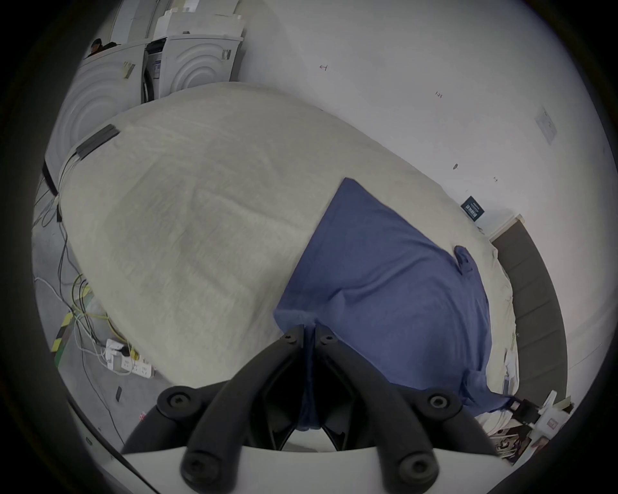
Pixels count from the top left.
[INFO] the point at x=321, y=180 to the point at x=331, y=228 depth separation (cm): 7.3
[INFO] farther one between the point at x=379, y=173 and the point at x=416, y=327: point at x=379, y=173
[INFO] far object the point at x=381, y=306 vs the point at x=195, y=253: point at x=381, y=306
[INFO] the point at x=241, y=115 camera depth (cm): 47.3
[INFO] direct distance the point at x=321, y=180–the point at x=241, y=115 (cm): 38.7
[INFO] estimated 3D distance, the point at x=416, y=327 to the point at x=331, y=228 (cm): 24.9
